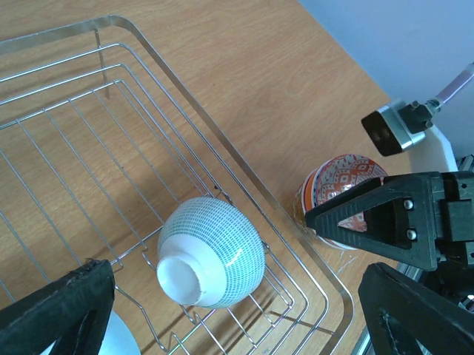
Taking the blue-patterned bowl at pixel (211,265) as reference, the rack at pixel (101,138) appears on the left side in the photo.
the depth move for the rack at pixel (101,138) to reach the blue-patterned bowl at pixel (211,265), relative to the camera, is closer
Sliding the blue-patterned bowl at pixel (211,265) over to the rack at pixel (101,138) would move it in the image in this vertical direction: up.
